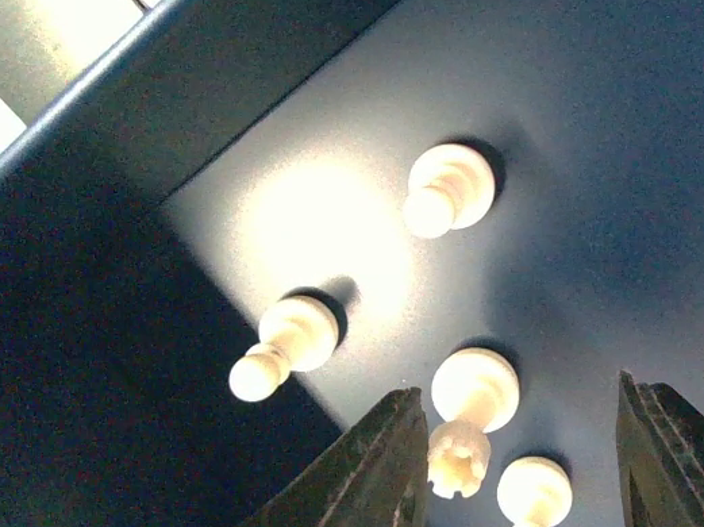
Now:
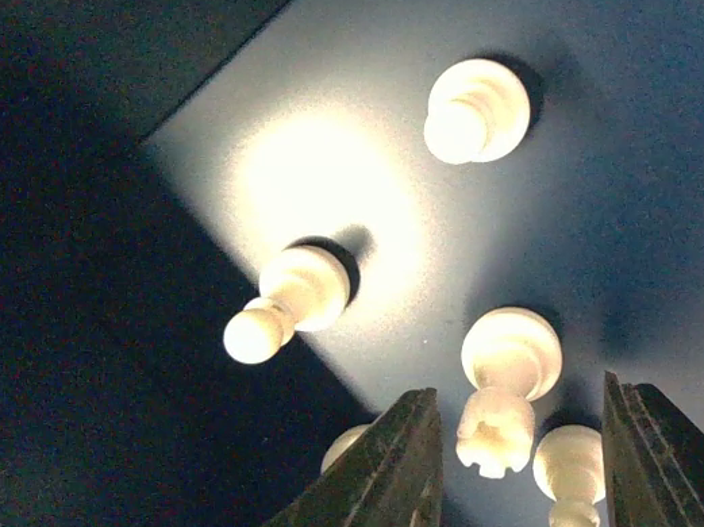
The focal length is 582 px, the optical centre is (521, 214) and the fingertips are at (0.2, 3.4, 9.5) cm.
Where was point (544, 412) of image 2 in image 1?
[501, 444]
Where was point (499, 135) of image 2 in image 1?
[467, 209]
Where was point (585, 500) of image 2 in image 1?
[541, 524]
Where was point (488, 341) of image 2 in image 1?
[455, 378]
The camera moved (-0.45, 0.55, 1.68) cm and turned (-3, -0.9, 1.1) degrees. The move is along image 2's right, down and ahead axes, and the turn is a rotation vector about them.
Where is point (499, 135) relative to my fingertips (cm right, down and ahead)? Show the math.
Match in image 1: (467, 209)
Lens distortion: small
Without the rotation = (467, 209) rotated by (3, 0.9, -1.1) degrees = (476, 179)
Parallax in y = 179 - 135 = 44 px
Pixels from centre = 179 - 214 = -35 px
Depth = (focal length · move down - pixels from centre · move ahead) / parallax = (582 · 0.55 - (-35) · 1.68) / 44 = (320.1 - (-58.8)) / 44 = 378.9 / 44 = 8.6 cm
Right of the camera = (x - centre x) · depth / focal length = (499 - 521) · 8.6 / 582 = -0.3 cm
Down from the camera = (y - centre y) · depth / focal length = (135 - 214) · 8.6 / 582 = -1.2 cm
From the fingertips = (right, down, depth) - fingertips = (-0.3, -1.2, 8.6) - (0.2, 3.4, 9.5) = (-0.5, -4.6, -0.9) cm
Between the fingers? no
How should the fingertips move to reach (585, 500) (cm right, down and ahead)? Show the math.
Match in image 1: (541, 524)
Lens distortion: small
Without the rotation = (541, 524) rotated by (3, 0.9, -1.1) degrees = (555, 486)
Parallax in x = 555 - 585 = -30 px
Pixels from centre = 555 - 521 = 34 px
Depth = (focal length · move right - pixels from centre · move ahead) / parallax = (582 · (-0.45) - 34 · 1.68) / (-30) = (-261.9 - 57.12) / (-30) = -319.02 / (-30) = 10.6 cm
Right of the camera = (x - centre x) · depth / focal length = (585 - 521) · 10.6 / 582 = 1.2 cm
Down from the camera = (y - centre y) · depth / focal length = (500 - 214) · 10.6 / 582 = 5.2 cm
From the fingertips = (right, down, depth) - fingertips = (1.2, 5.2, 10.6) - (0.2, 3.4, 9.5) = (1.0, 1.8, 1.1) cm
Between the fingers? no
